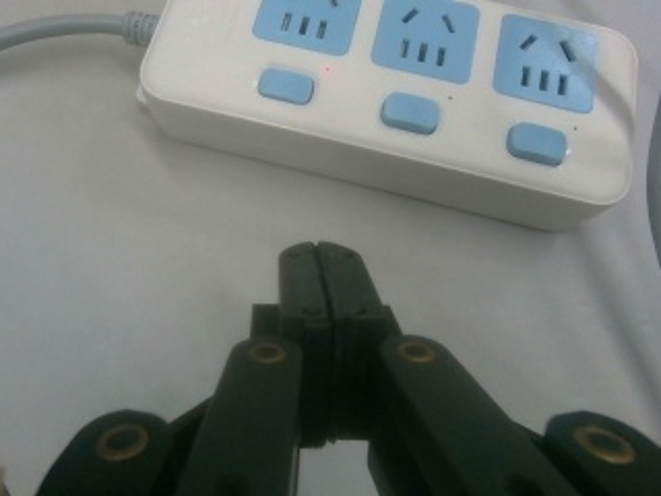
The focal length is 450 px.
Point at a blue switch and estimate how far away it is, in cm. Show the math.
Location: (410, 112)
Edges: (382, 105), (436, 119)
Apparent span = √((436 - 382)² + (119 - 105)²) = 56 px
Actual span ≈ 1.8 cm
Depth = focal length · actual span / apparent span = 450 · 1.8 / 56 = 14.5 cm
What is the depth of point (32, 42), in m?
0.186
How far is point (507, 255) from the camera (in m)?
0.166
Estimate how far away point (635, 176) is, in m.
0.174
